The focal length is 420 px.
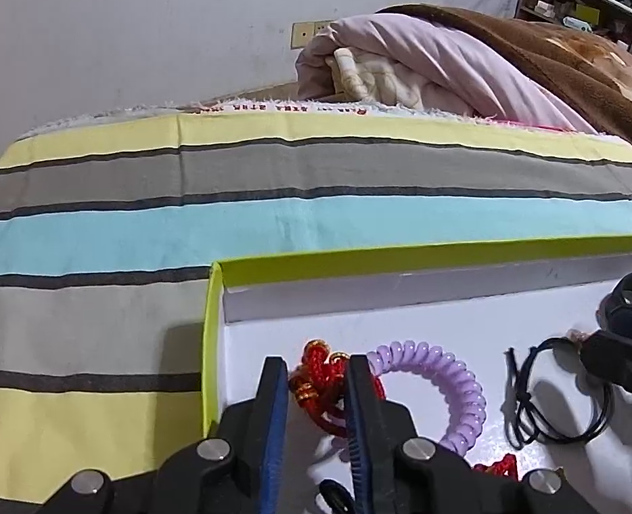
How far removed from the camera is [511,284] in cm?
17.8

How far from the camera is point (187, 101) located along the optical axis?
112.3 cm

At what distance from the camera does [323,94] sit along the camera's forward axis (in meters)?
0.609

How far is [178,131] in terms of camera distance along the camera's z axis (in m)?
0.254

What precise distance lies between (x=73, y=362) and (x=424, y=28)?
0.573 metres

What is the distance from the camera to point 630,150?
1.109 ft

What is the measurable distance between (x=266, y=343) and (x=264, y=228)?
0.213 feet

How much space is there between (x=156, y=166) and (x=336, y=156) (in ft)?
0.354

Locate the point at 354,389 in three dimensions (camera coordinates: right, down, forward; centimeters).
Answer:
(1.0, 3.4, 10.2)

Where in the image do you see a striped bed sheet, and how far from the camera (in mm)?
(63,283), 162 mm

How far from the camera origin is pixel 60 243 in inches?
7.00

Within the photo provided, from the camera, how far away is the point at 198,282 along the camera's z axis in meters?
0.173

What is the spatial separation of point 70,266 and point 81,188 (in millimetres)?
61

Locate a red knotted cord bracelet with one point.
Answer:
(319, 371)

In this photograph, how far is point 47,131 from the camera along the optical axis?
251mm

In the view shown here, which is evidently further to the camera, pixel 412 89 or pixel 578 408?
pixel 412 89

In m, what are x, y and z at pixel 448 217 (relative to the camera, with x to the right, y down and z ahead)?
(0.073, -0.022, 0.220)

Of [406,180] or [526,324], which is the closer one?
[526,324]

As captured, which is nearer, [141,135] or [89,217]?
[89,217]
